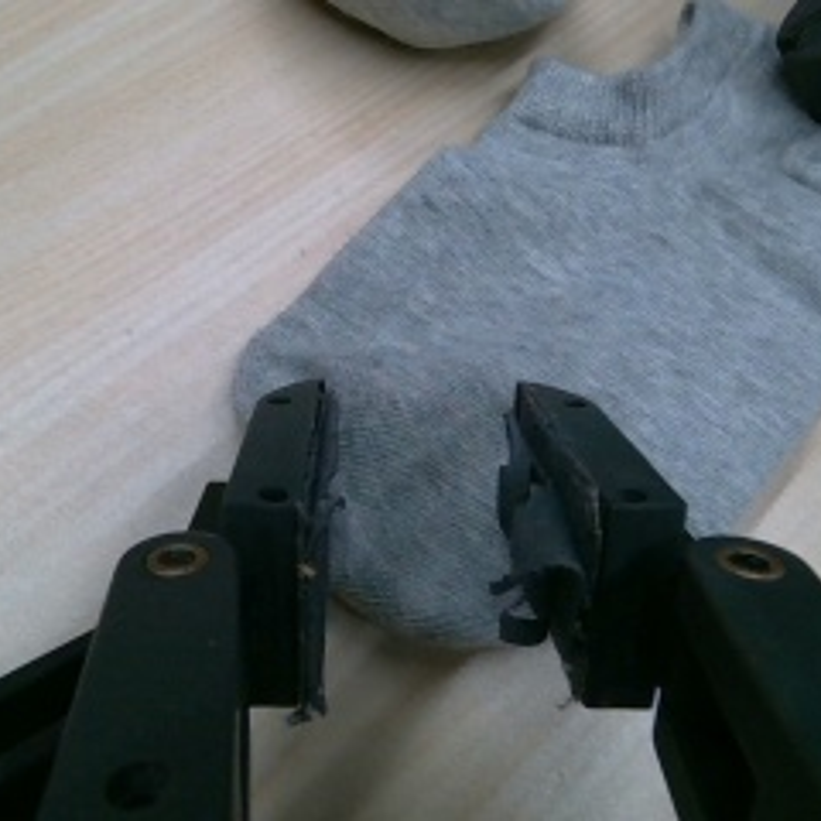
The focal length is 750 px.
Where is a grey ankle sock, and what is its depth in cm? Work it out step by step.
Location: (665, 251)
Edges: (426, 168), (755, 497)
Size in the image = √((755 − 426)² + (497 − 168)²) = 465 px
True size ≈ 8.0 cm
Distance from the camera = focal length × true size / size in the image = 750 × 8.0 / 465 = 12.9 cm
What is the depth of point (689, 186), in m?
0.147
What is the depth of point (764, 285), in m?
0.140
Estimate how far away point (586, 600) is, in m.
0.072
